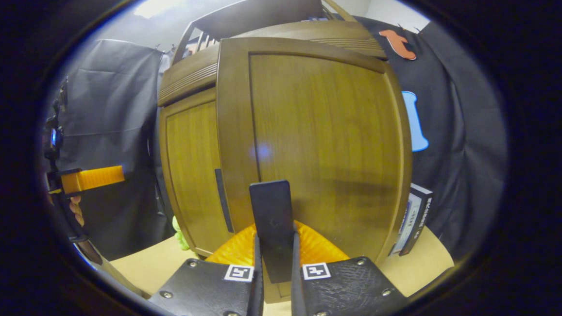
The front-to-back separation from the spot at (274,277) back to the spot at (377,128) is 6.8 cm.
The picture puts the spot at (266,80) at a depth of 15.4 cm.
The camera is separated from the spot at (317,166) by 17.0 cm.
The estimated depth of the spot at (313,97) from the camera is 16.5 cm.
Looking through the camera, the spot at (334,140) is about 17.2 cm away.
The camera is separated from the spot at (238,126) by 14.5 cm.
